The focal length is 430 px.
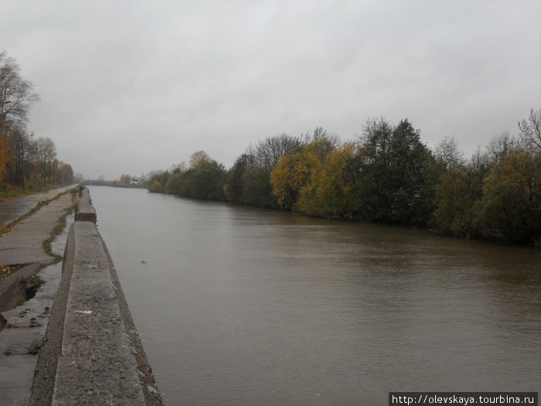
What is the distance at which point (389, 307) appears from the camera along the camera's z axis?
346 inches

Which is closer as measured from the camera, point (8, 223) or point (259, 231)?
point (8, 223)

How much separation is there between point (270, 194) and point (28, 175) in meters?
43.3

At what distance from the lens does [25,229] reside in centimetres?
1720

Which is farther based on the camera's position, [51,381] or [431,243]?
[431,243]

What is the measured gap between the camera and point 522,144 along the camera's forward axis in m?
25.8

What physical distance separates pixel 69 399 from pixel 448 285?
33.1ft

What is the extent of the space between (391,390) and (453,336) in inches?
97.6

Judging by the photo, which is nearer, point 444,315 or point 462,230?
point 444,315

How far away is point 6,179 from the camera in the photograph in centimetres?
5581

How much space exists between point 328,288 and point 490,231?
15354 mm

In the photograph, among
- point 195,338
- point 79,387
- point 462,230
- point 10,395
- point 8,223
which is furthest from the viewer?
point 462,230

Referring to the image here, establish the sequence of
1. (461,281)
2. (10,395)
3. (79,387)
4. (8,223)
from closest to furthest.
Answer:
(79,387)
(10,395)
(461,281)
(8,223)

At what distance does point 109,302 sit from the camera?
523 cm

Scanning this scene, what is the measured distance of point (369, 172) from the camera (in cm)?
3500

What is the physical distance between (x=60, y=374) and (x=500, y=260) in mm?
16465

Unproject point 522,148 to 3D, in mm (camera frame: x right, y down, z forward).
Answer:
(14539, -3117, 25016)

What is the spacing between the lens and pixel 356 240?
21359 mm

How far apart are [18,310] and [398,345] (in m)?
6.04

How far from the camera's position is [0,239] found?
46.5 ft

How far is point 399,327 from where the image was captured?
7.48 m

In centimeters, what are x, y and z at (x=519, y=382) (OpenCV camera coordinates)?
(313, 225, 545)

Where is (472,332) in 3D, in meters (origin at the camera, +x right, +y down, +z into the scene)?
(3.41, 2.19, 7.32)
